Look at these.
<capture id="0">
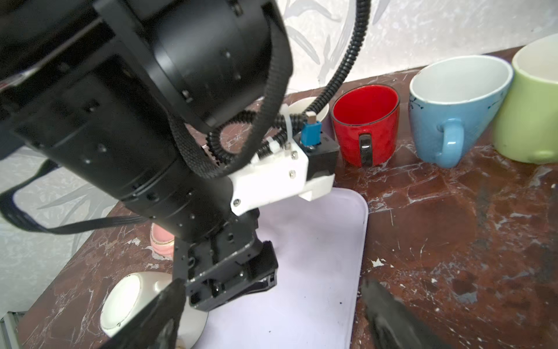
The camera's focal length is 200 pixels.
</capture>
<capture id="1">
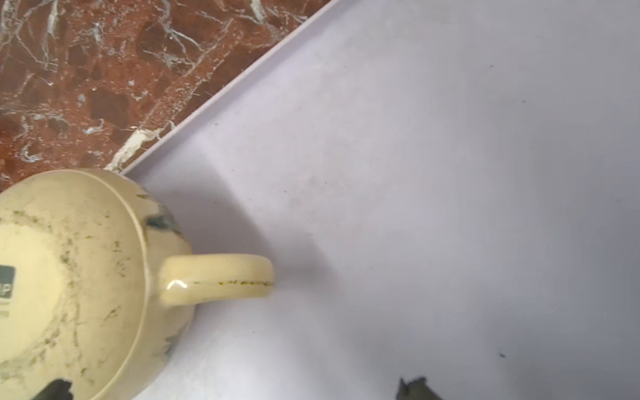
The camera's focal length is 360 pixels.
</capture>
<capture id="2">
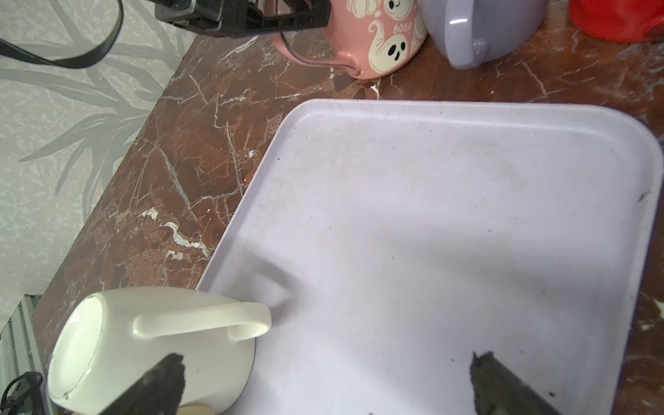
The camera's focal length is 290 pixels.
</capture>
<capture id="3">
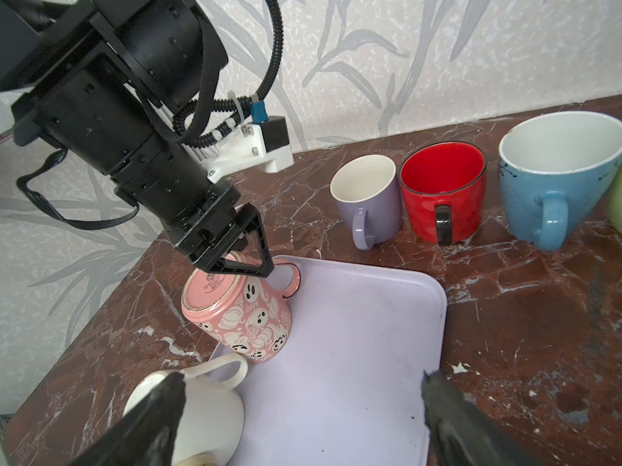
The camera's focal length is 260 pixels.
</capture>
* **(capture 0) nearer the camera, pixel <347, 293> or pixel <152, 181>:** pixel <152, 181>
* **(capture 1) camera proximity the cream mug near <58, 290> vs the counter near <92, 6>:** the cream mug
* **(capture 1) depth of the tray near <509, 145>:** 8 inches
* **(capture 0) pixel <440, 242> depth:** 9 inches
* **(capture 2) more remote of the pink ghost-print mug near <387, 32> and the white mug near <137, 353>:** the pink ghost-print mug
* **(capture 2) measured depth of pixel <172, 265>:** 13 inches
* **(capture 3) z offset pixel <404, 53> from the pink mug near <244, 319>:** 7 inches
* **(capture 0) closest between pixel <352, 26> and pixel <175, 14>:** pixel <175, 14>
